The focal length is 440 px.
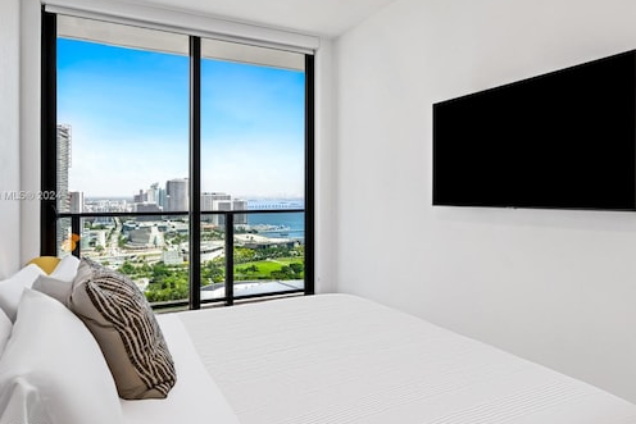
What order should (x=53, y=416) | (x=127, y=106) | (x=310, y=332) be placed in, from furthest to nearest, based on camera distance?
(x=127, y=106)
(x=310, y=332)
(x=53, y=416)

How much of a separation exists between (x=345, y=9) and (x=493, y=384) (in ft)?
10.6

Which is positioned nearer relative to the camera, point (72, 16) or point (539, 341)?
point (539, 341)

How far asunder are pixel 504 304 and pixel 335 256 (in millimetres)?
2109

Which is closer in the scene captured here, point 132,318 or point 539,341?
point 132,318

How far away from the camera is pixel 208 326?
2.03 metres

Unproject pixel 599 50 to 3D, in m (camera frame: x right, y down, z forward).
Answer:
(1.37, -0.79, 2.16)

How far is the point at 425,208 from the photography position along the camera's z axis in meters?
3.30

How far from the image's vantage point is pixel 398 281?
3588mm

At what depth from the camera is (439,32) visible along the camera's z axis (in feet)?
10.3

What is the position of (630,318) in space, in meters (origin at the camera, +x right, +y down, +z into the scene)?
(1.42, 0.48, 2.07)

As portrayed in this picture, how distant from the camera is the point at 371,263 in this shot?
3956 millimetres

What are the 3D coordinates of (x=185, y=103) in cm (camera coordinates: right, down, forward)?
(-124, -102, 407)

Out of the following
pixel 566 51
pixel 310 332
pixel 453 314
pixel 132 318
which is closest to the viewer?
pixel 132 318

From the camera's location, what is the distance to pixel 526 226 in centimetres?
254

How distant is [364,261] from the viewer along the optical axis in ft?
13.3

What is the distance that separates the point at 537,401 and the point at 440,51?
2.48 metres

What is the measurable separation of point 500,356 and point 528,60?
66.9 inches

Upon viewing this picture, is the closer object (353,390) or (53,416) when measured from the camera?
(53,416)

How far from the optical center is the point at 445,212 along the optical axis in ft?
10.2

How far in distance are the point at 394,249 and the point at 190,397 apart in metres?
2.58

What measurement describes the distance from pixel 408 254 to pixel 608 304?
1494 millimetres

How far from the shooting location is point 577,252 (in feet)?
7.45
